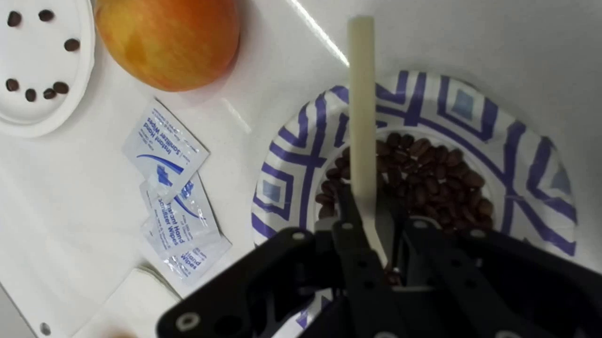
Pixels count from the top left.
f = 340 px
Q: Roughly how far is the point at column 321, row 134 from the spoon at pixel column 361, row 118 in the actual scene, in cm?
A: Approx. 3.8 cm.
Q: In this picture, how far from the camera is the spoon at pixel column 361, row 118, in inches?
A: Approx. 5.9 in.
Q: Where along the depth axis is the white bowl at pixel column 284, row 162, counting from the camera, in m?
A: Approx. 0.187 m.
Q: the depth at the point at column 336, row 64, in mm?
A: Approx. 201 mm.
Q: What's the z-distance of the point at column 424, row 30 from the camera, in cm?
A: Approx. 18.5 cm.
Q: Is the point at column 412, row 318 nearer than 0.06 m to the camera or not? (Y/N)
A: N.
